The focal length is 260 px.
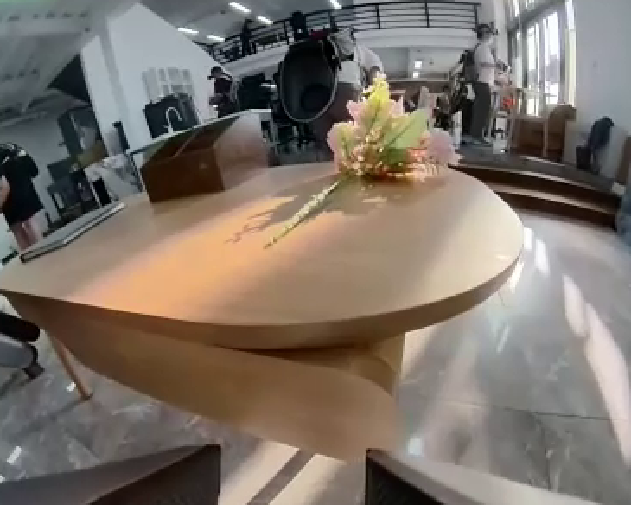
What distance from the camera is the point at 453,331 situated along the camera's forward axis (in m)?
0.673

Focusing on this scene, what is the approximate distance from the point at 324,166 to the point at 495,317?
67.2 centimetres

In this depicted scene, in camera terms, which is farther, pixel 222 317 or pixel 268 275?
pixel 268 275

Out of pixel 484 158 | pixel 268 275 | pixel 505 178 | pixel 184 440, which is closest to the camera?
pixel 268 275

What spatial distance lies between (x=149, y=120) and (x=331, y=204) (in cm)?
380.8

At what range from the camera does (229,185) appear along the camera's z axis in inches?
16.49

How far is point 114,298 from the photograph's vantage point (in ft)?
0.472

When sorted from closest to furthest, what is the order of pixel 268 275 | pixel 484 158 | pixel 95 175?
pixel 268 275
pixel 484 158
pixel 95 175

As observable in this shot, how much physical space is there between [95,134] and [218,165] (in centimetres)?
508.4

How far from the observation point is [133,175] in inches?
118.11

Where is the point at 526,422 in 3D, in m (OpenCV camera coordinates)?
(0.469, 0.327, 0.398)

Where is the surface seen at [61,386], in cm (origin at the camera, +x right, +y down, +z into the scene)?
(-86.2, 39.4, 55.8)

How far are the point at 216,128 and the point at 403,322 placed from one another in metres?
0.506

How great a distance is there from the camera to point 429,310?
0.363ft

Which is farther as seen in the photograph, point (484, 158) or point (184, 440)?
point (484, 158)

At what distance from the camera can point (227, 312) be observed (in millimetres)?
117

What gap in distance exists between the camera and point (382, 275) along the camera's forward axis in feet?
0.432

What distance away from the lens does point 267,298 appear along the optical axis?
0.123 meters

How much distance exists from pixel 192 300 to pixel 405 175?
30.3cm

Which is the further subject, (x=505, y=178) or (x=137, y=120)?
(x=137, y=120)

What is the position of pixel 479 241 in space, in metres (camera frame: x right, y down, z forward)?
(0.107, -0.012, 0.162)

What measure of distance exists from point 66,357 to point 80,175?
4.045 metres

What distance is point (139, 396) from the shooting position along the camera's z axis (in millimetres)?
529
